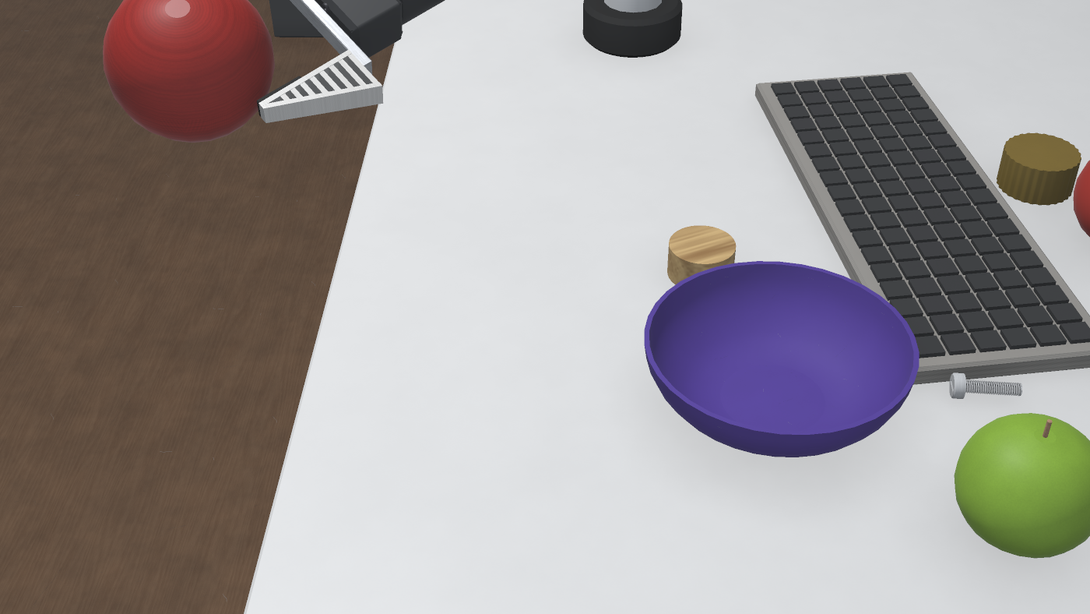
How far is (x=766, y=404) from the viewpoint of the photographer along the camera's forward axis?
0.777 meters

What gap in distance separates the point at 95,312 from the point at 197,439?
0.344m

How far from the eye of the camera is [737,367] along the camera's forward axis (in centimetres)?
80.2

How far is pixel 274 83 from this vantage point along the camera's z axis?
2.502 m

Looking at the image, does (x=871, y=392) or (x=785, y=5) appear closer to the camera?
(x=871, y=392)

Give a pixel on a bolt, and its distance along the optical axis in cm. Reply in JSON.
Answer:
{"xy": [980, 386], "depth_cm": 77.8}

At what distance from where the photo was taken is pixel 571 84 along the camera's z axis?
1093 mm

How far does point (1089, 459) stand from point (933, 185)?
12.96 inches

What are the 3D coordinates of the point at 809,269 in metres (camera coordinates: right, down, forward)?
(0.161, -0.023, 0.808)

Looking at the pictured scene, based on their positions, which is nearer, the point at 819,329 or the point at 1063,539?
the point at 1063,539

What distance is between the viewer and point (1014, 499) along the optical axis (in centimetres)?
64.9

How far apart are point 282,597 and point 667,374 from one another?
25.3cm

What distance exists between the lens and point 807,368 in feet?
2.625

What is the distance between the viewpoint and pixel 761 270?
0.814 metres

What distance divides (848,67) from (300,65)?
5.390 ft

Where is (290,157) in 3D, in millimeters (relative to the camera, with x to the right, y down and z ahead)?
(-442, -260, 2293)

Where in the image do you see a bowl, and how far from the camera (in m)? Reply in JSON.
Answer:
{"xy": [780, 357], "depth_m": 0.809}

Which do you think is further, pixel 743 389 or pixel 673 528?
pixel 743 389

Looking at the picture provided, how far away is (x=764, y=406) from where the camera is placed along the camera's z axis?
0.775 metres
